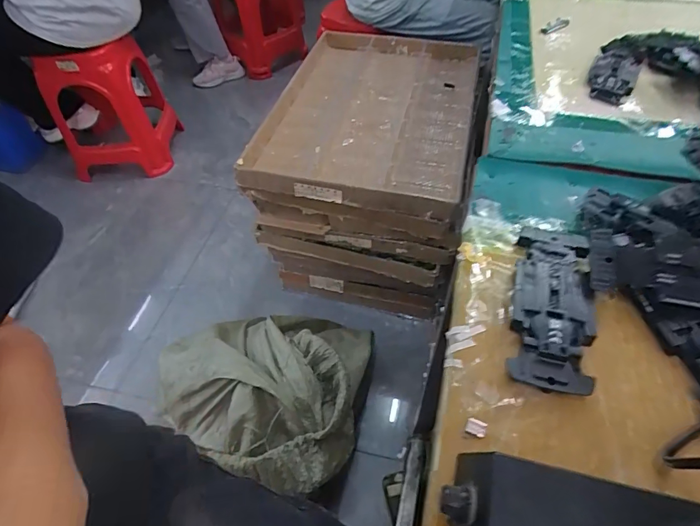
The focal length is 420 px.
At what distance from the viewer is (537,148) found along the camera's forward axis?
1.265 feet

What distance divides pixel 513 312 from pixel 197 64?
2.136 meters

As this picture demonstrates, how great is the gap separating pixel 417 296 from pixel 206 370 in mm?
578

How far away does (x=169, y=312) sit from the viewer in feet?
4.153

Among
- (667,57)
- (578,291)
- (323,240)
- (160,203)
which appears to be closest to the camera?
(578,291)

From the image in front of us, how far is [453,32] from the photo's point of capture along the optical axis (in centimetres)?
126.8

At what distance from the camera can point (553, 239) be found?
0.305m

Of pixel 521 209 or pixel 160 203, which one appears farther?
pixel 160 203

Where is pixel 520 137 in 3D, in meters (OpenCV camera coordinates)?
(0.162, -0.119, 0.398)

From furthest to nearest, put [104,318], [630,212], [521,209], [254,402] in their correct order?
[104,318] → [254,402] → [521,209] → [630,212]

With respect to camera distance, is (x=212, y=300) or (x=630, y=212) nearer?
(x=630, y=212)

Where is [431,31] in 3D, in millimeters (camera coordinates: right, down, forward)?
(248, -705, 1280)

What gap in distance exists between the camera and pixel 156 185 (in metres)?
1.570

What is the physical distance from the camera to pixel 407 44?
3.905ft

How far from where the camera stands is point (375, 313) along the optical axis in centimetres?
120.4

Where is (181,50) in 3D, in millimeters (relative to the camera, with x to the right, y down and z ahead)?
(-816, -1026, 2036)

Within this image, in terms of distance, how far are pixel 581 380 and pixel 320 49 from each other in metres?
1.169

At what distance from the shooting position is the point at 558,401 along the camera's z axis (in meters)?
0.238

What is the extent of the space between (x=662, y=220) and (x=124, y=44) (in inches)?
57.30

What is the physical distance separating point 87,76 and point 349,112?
848mm

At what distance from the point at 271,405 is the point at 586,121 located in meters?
0.618

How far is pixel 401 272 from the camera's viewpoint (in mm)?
968

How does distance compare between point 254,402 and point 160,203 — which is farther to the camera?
point 160,203
